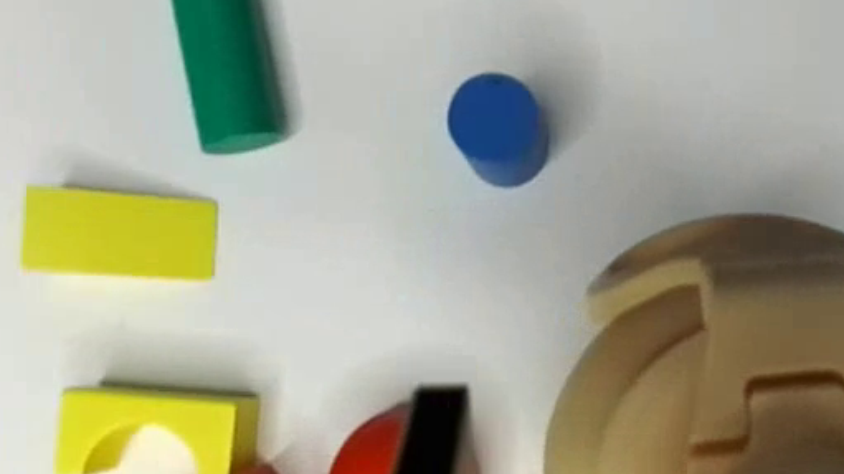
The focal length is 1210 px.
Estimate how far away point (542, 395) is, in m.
0.457
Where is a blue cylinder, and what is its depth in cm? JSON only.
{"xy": [493, 121], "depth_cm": 40.4}
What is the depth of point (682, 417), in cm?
20.7
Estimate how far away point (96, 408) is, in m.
0.441
